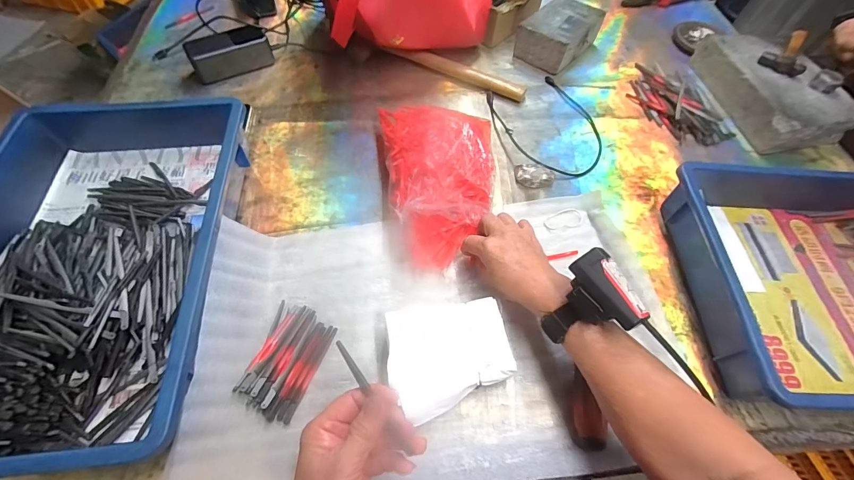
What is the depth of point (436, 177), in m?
0.441
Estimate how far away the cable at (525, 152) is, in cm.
58.0
